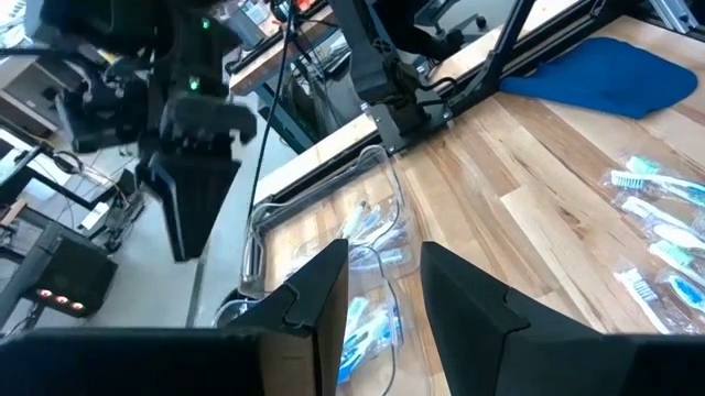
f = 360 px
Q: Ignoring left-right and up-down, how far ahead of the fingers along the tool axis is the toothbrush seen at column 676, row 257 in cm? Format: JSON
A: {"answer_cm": 20.0}
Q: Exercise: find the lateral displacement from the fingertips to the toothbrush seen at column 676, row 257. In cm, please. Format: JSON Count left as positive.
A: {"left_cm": -29.4}
